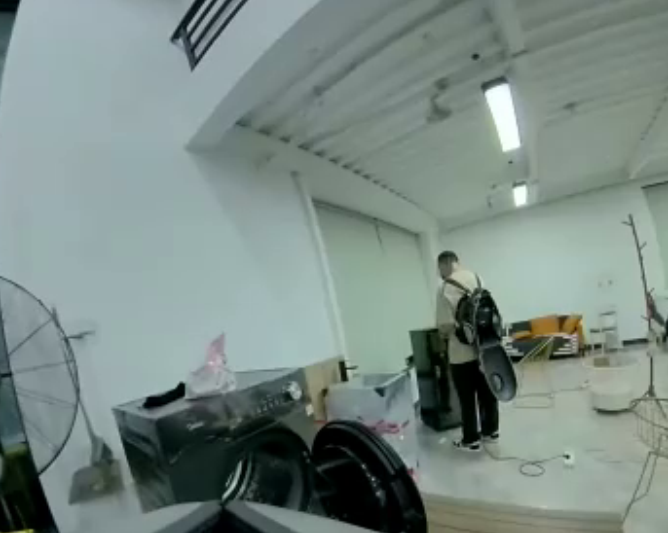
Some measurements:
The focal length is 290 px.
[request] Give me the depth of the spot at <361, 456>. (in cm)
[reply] 66.8 cm
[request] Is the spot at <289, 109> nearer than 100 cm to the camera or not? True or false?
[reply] False
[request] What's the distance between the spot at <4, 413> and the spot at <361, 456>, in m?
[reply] 1.221 m
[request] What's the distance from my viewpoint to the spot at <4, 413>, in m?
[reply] 0.499 m
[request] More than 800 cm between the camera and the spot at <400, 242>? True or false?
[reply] False
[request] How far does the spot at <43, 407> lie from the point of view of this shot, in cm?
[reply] 66.8 cm
